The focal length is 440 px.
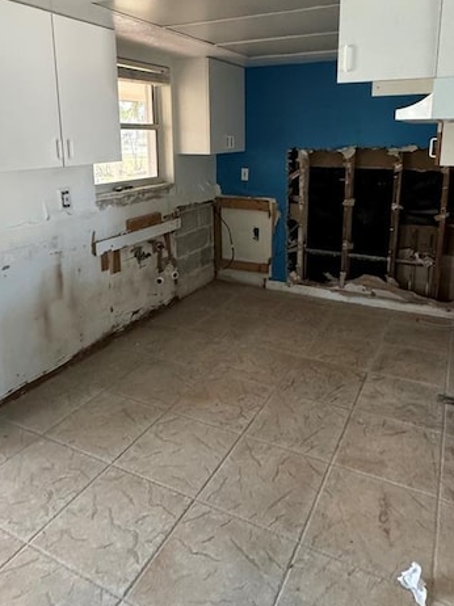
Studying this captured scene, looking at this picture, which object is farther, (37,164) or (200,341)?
(200,341)

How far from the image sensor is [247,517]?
6.87 feet

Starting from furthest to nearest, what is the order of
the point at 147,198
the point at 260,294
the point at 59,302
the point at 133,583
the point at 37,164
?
1. the point at 260,294
2. the point at 147,198
3. the point at 59,302
4. the point at 37,164
5. the point at 133,583

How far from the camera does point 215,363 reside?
331cm

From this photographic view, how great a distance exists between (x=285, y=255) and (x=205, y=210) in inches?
38.1

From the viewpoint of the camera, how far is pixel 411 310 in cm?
410

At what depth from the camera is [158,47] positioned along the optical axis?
3304 mm

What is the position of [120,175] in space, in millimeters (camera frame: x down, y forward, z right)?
(-1100, 3588, -892)

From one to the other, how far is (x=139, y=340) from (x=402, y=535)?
2309 millimetres

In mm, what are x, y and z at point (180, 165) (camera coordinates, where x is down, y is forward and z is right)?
(-1341, 4065, -443)

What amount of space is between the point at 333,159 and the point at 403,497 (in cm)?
302

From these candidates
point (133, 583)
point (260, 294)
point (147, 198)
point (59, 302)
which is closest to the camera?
point (133, 583)

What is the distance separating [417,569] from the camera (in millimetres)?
1848

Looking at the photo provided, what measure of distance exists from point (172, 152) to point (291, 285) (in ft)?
6.00

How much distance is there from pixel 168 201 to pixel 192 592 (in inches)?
118

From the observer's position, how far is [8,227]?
2645 millimetres

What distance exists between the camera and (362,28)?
1.64m

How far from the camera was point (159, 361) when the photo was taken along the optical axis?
3.37m

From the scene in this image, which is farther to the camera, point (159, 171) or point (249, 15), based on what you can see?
point (159, 171)

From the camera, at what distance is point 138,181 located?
3.70 m

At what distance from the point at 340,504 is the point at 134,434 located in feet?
3.70

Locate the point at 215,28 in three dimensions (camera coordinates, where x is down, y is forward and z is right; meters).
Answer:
(-1.85, 2.68, -0.08)

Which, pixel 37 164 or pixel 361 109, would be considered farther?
pixel 361 109
